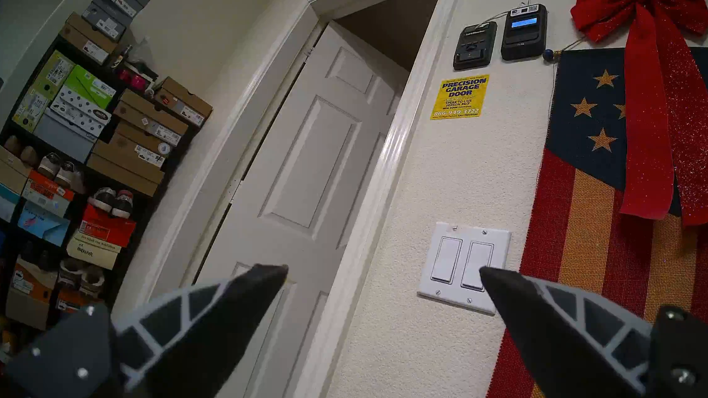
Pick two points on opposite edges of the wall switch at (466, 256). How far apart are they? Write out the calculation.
Actual size ≈ 11.0 cm
Opposite edges: (456, 304), (473, 226)
Size in pixels = √((473 - 456)² + (304 - 226)²) = 80 px
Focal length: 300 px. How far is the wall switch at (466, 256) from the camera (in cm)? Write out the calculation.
Depth = focal length × actual size / size in pixels = 300 × 11.0 / 80 = 41.2 cm
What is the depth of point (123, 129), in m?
1.045
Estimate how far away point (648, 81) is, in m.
0.346
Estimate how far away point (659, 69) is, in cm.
33.3
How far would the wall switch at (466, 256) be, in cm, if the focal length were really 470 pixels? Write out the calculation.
Depth = focal length × actual size / size in pixels = 470 × 11.0 / 80 = 64.6 cm
